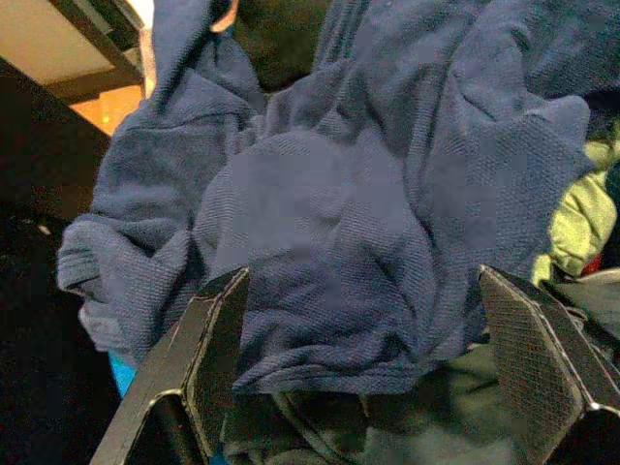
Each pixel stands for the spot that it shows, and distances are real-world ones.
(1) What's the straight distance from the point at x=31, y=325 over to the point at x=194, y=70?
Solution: 5.7 inches
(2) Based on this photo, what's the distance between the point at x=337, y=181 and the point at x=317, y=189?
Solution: 0.4 inches
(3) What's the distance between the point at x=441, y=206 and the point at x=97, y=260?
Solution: 5.2 inches
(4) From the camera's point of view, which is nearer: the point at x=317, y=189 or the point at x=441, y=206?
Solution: the point at x=441, y=206
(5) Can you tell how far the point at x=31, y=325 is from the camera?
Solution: 7.3 inches
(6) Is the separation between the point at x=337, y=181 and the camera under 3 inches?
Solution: no
